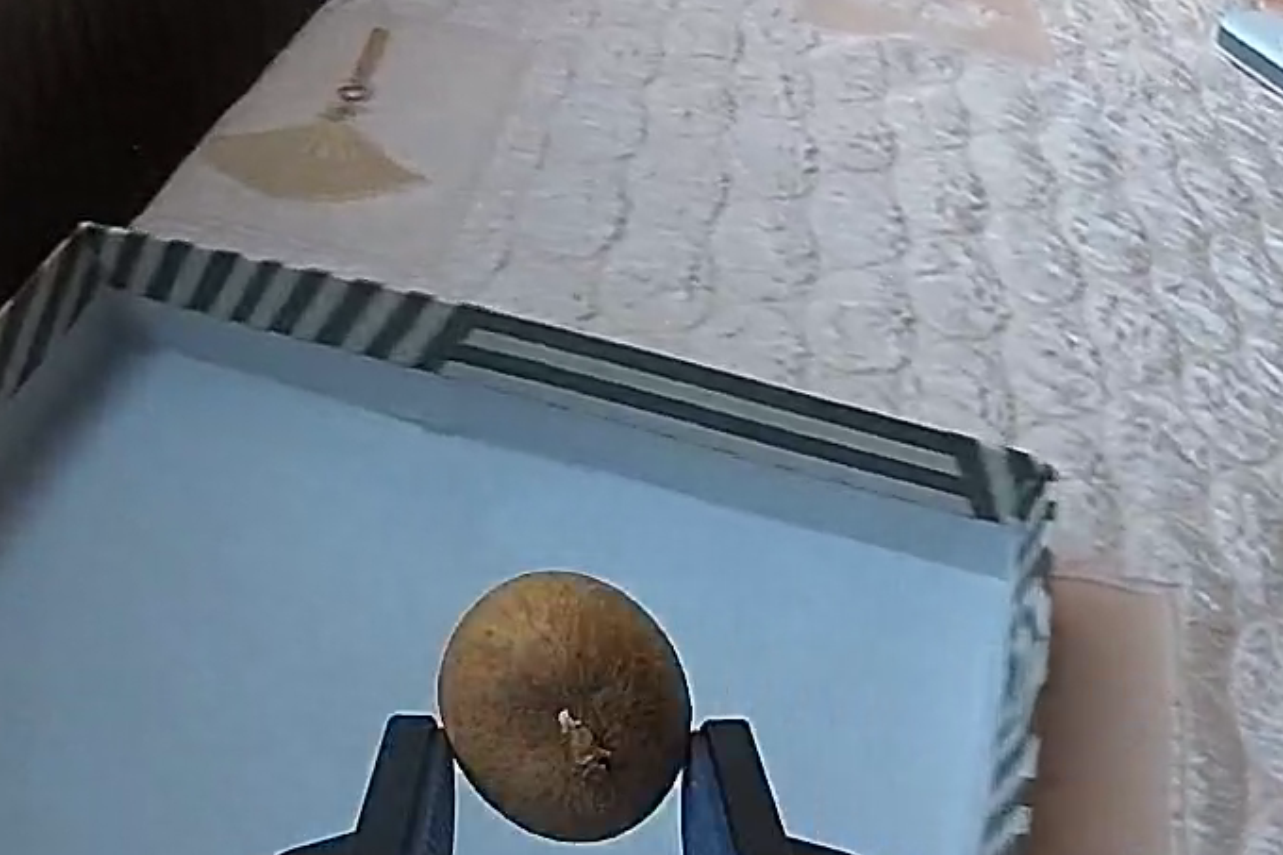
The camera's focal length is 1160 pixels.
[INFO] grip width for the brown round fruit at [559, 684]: 1.1 in
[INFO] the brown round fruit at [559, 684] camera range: 4.4 in
